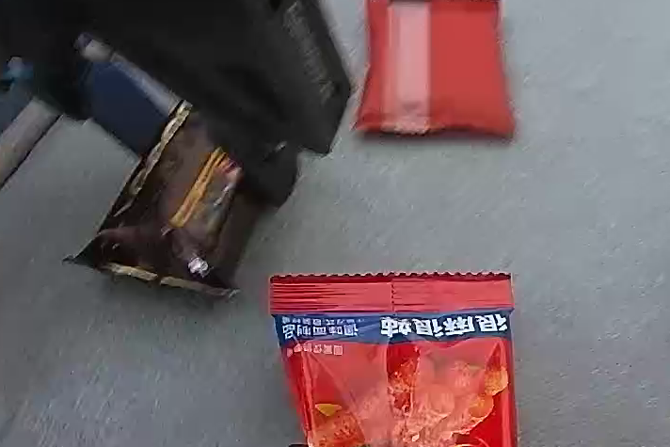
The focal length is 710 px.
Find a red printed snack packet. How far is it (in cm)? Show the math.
Pixel: (437, 76)
Edge pixels: (369, 61), (501, 65)
Size in pixels = sqrt((501 - 369)^2 + (65 - 61)^2) = 132 px
Real size ≈ 4.9 cm
Distance from the camera = focal length * real size / size in pixels = 710 * 4.9 / 132 = 26.4 cm
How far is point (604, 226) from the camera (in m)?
0.216
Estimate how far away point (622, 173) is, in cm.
22.8
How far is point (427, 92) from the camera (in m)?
0.239
